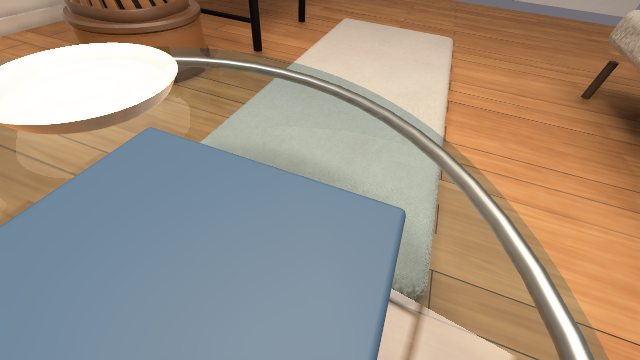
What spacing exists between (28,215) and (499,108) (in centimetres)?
174.5

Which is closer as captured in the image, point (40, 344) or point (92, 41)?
point (40, 344)

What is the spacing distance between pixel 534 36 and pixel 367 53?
1809 mm

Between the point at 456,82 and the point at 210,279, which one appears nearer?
the point at 210,279

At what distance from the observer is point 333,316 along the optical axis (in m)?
0.206

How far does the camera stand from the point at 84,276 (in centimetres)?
21.5

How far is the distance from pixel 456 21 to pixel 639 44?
63.96 inches

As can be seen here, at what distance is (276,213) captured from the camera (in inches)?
10.62

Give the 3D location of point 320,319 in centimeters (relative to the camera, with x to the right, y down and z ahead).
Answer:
(0.0, 10.4, 20.4)

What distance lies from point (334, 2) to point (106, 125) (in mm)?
2933

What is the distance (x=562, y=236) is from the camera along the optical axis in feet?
2.888

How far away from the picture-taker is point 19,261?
0.721 feet

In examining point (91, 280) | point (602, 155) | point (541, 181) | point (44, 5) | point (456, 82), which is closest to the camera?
point (91, 280)

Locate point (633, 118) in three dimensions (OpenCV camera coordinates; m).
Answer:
(1.671, -0.328, 1.460)

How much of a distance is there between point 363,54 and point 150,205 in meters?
1.603

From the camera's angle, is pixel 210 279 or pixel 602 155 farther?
pixel 602 155

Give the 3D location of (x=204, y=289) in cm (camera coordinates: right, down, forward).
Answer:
(-9.0, 8.6, 21.4)

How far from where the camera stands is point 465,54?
1959mm

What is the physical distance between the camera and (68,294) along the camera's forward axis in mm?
205

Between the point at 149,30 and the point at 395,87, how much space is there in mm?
1145

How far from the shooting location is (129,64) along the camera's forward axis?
50.6 centimetres

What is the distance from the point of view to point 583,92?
1646 millimetres

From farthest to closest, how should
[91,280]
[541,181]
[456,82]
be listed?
[456,82] → [541,181] → [91,280]
